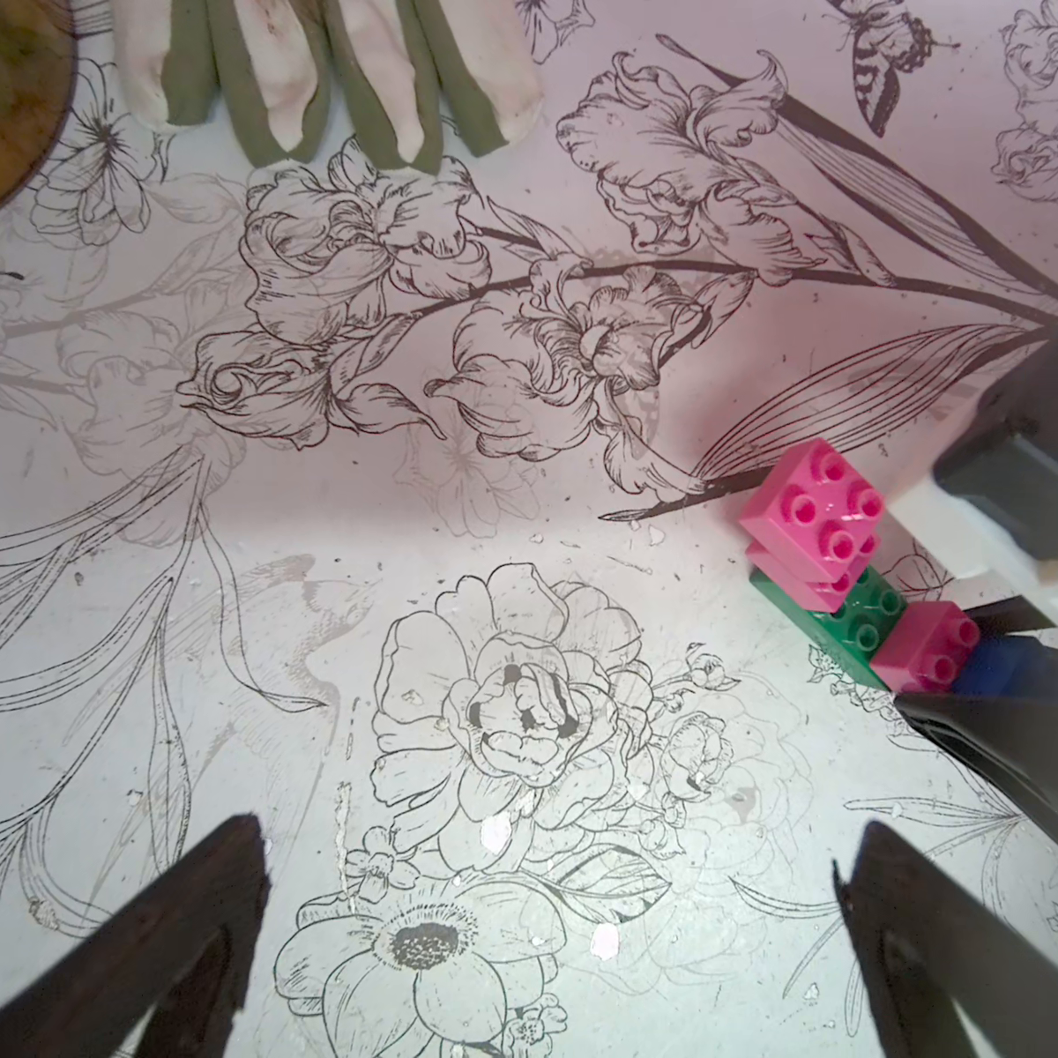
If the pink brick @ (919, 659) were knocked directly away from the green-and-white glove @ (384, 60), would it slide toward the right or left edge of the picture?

right

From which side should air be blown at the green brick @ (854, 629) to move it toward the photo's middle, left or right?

right

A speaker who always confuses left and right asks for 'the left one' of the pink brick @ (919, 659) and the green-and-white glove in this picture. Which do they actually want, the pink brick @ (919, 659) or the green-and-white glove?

the pink brick

